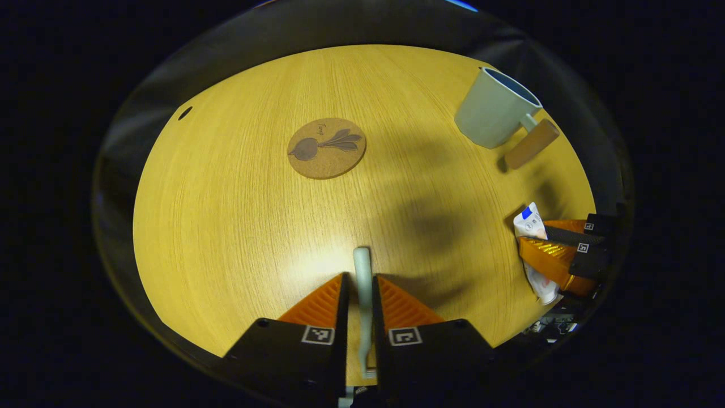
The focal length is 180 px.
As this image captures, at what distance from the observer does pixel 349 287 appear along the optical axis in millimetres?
140

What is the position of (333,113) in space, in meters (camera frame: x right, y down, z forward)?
(-0.036, -0.130, 0.188)

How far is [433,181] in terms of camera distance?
0.165 metres

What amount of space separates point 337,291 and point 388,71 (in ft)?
1.158

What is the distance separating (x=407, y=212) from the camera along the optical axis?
0.517ft

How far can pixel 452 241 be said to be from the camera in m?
0.150

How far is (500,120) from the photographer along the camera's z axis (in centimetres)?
12.1

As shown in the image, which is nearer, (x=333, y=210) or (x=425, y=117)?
(x=333, y=210)

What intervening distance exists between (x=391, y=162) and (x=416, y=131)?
0.059 m

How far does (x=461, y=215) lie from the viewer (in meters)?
0.158

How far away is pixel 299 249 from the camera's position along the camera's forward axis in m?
0.149

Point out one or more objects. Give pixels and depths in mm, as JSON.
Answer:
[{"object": "coaster", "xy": [326, 148], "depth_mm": 168}, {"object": "toothbrush", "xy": [361, 266], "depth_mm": 138}, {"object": "cup", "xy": [493, 116], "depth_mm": 122}]

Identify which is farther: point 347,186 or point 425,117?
point 425,117

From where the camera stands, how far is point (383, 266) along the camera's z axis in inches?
5.75

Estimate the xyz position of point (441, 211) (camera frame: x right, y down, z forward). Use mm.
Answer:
(72, 4, 158)

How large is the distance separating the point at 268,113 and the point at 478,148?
28.6cm

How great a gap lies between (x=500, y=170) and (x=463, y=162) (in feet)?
0.202
